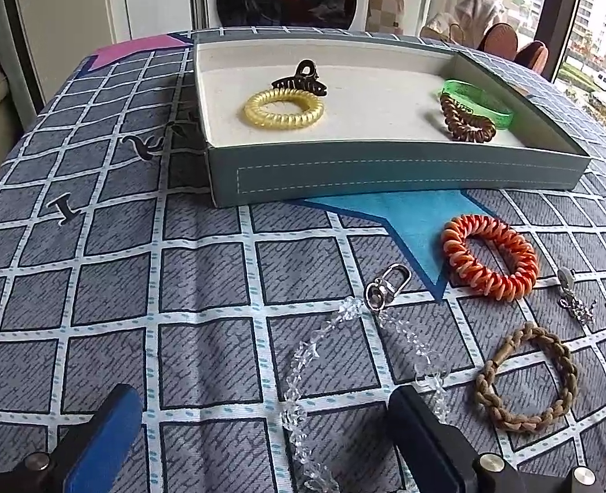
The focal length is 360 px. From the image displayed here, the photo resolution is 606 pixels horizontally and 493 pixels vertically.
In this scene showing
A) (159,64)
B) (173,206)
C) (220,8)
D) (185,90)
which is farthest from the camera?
(220,8)

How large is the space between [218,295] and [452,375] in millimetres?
99

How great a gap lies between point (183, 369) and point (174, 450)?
0.098ft

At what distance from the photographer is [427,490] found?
7.4 centimetres

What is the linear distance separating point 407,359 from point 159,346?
0.094 meters

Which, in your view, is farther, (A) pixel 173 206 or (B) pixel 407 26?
(B) pixel 407 26

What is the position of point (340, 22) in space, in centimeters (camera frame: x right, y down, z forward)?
(16.0, -83.5, 114.5)

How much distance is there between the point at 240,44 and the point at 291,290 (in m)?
0.261

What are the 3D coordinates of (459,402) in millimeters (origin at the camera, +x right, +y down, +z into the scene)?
(61, 56, 117)

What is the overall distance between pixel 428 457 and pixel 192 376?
83 mm

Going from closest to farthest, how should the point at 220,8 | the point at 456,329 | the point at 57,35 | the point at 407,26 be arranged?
the point at 456,329
the point at 57,35
the point at 220,8
the point at 407,26

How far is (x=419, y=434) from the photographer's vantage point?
85 mm

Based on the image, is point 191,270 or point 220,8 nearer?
point 191,270

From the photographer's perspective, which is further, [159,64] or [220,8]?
[220,8]

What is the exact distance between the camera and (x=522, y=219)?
198 millimetres

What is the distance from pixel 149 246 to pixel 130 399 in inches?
3.11

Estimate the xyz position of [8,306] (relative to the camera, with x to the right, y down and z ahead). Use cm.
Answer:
(-13.9, 2.4, 12.6)

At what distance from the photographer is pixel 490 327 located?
0.142m

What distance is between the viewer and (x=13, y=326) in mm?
121

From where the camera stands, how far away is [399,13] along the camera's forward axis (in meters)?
1.203

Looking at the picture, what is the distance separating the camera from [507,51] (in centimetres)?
76.0

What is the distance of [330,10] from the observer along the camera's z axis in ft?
3.600

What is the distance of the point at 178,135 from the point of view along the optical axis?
21.8 cm
